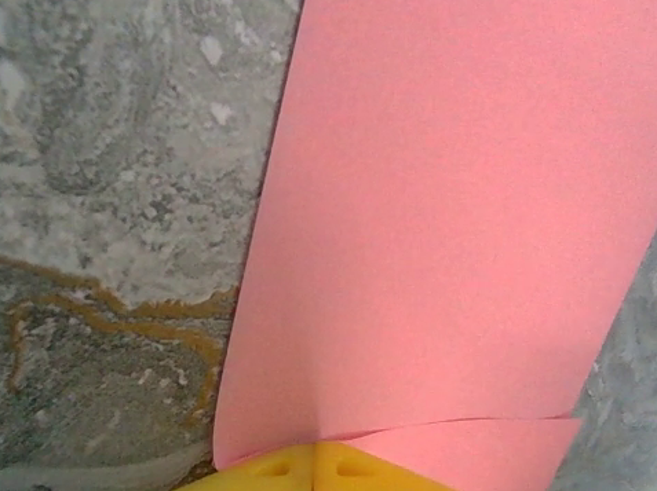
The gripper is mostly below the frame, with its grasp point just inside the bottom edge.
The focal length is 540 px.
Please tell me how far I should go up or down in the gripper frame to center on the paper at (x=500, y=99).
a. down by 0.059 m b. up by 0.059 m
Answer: b
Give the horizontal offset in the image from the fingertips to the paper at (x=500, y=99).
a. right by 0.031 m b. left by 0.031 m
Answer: a
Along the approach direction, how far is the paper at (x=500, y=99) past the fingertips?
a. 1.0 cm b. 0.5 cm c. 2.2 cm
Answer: c
